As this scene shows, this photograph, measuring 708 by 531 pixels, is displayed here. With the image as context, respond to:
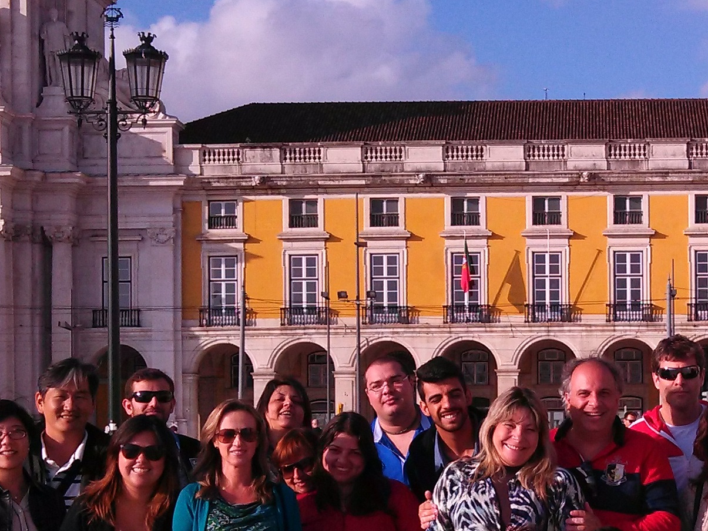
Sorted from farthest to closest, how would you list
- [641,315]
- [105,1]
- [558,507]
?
1. [105,1]
2. [641,315]
3. [558,507]

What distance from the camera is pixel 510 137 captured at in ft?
164

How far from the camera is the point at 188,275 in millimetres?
49690

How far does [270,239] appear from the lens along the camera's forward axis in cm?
4946

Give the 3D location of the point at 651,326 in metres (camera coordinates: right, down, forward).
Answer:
(9.96, 2.03, 47.01)

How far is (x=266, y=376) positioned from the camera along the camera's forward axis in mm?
47504

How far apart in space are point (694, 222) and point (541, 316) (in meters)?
6.12

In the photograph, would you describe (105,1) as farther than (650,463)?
Yes

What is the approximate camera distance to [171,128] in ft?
165

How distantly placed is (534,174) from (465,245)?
3356mm

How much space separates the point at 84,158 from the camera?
169ft

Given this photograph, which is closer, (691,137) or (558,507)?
(558,507)

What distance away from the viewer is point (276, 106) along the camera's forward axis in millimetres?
54707

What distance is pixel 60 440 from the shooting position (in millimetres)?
5992

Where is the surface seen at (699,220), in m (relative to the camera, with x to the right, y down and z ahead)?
(11.69, -1.56, 47.61)

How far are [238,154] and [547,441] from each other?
45366 mm

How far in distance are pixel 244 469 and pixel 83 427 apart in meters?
1.24

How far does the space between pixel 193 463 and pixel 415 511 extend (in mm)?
1068

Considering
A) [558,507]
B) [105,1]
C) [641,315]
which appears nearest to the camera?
[558,507]

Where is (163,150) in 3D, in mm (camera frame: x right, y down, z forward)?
(-6370, -3834, 50036)

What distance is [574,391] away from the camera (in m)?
5.43

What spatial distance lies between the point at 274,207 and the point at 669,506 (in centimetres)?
4473
